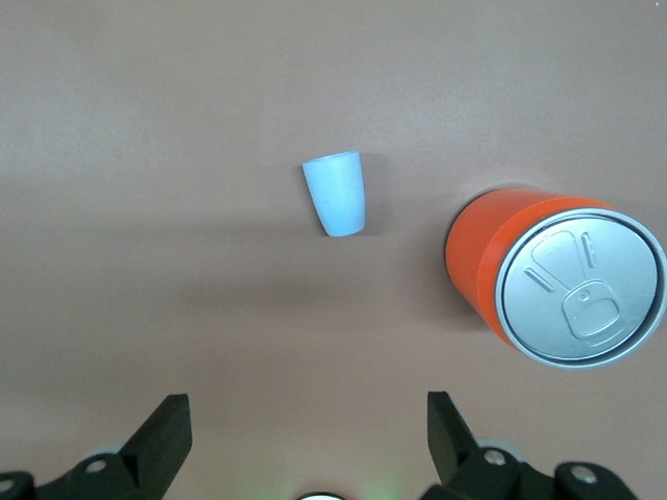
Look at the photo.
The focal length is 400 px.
left-right and up-down from the gripper axis to the can at (559,271) = 23.2 centimetres to the right and 1.4 centimetres up
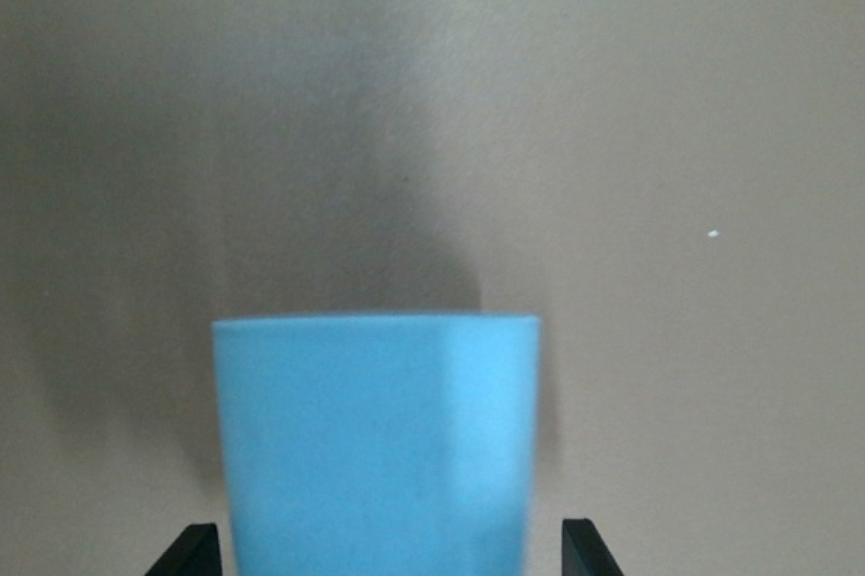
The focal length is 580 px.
left-right and up-down from the gripper axis to the cup at (378,430) = 0.1 centimetres to the left and 4.3 centimetres up
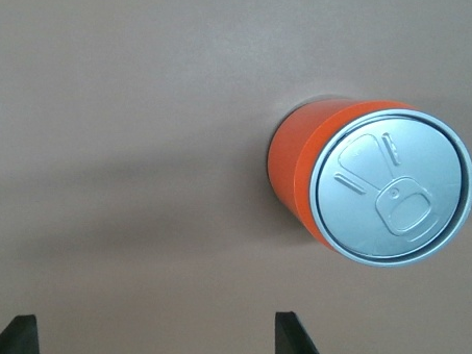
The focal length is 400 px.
left-right and up-down from the gripper axis to the can at (374,175) = 20.8 centimetres to the right and 2.8 centimetres up
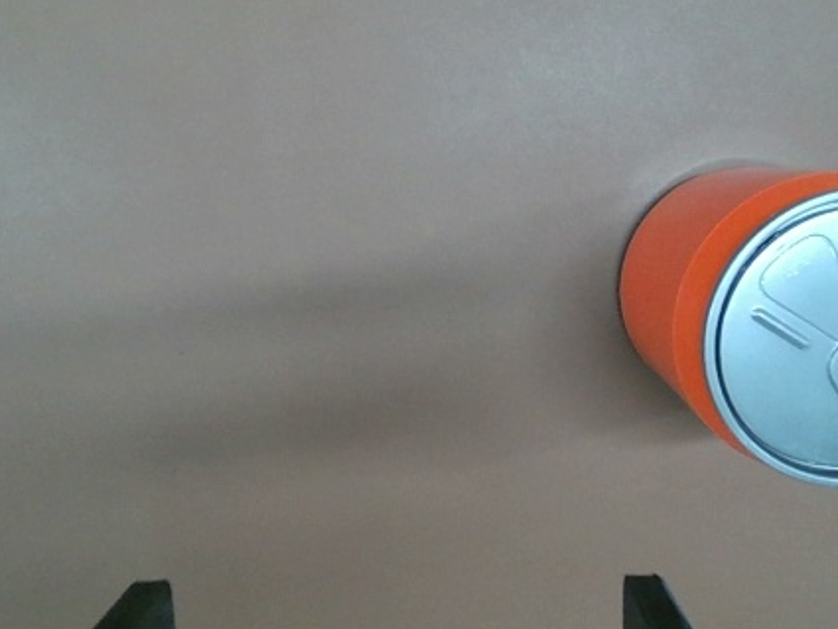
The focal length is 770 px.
left-right and up-down from the gripper axis to the can at (829,316) = 21.7 centimetres to the right and 2.8 centimetres up
